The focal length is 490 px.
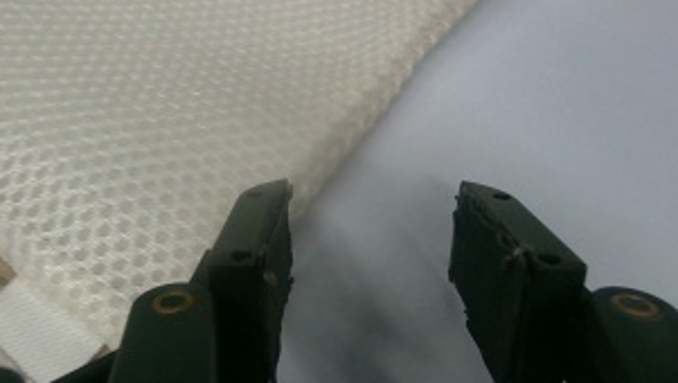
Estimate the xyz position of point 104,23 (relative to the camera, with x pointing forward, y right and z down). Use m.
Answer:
(0.142, -0.069, -0.049)

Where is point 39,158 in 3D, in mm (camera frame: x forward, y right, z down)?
(116, -73, -8)

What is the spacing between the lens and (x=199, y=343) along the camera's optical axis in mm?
61

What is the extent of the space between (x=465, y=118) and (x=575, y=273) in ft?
0.242

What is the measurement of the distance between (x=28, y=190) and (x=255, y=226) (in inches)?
2.67

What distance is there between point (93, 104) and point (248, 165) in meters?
0.046

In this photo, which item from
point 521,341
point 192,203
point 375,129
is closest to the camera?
point 521,341

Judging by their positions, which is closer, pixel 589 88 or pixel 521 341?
pixel 521 341

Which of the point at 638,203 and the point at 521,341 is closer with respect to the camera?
the point at 521,341

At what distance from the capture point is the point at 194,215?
10.1 cm

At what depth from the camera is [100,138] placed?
121mm

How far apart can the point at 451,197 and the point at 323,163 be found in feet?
0.113

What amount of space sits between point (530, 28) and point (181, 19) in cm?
10.6

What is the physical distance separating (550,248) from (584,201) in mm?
64

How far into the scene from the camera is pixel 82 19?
0.463ft

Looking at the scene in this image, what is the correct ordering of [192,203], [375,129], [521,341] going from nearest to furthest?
1. [521,341]
2. [192,203]
3. [375,129]

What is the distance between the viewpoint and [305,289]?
0.116m

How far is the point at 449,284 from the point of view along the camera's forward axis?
11.9 centimetres

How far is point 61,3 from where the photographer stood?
143mm

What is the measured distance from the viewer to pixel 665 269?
12.3cm

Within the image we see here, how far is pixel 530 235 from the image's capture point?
0.255 feet

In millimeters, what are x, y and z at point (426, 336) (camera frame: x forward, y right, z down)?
(114, 20, 34)

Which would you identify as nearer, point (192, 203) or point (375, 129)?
point (192, 203)
